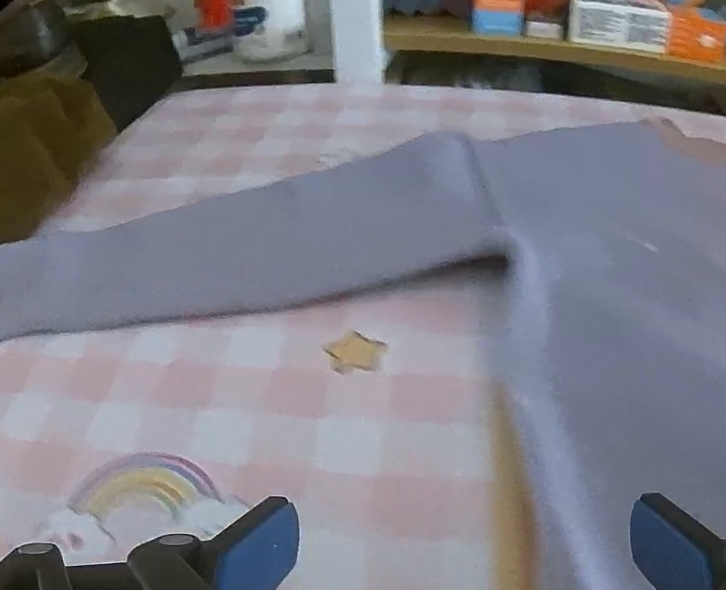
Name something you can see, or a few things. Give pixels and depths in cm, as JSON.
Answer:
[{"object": "counter", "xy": [190, 377], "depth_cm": 28.2}, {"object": "lilac sleeve", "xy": [230, 254], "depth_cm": 34.8}]

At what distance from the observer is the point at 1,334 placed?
317 millimetres

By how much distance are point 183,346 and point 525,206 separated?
0.196m

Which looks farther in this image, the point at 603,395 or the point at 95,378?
the point at 95,378

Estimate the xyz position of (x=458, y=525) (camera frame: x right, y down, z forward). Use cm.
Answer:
(3.2, 8.0, 21.2)

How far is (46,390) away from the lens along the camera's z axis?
0.283m

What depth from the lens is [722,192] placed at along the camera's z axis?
364 millimetres

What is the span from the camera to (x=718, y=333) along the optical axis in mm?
261

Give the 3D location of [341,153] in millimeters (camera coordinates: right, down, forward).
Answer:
(-17, -99, 445)

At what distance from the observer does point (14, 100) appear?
409mm

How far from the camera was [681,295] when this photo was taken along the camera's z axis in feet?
0.928

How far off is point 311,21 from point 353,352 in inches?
17.45

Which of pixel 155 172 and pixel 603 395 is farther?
pixel 155 172

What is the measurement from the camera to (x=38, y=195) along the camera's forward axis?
39.7 centimetres

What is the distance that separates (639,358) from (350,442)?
125mm

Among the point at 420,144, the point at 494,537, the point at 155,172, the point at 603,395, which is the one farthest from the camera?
the point at 155,172

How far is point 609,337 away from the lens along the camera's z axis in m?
0.265

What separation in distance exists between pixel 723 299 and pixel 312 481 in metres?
0.211
